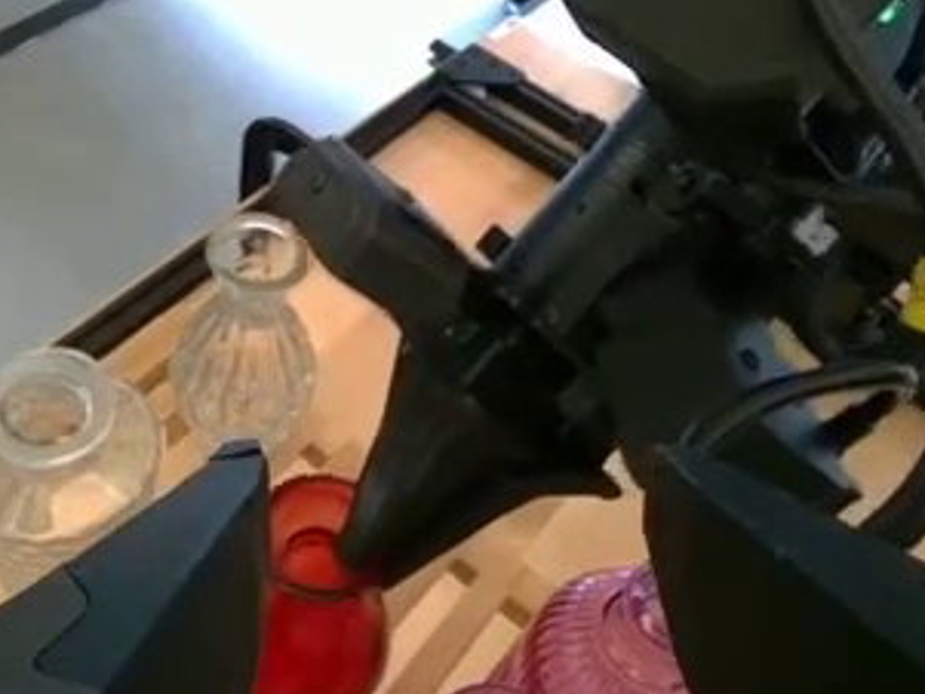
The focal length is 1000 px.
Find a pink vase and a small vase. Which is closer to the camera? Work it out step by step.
Pink vase: pixel (591, 664), depth ≈ 30.0 cm
Small vase: pixel (244, 360), depth ≈ 39.4 cm
Depths: 30.0 < 39.4
Answer: pink vase
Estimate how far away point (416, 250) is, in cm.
22.6
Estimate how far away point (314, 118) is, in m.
2.21
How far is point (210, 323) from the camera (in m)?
0.39
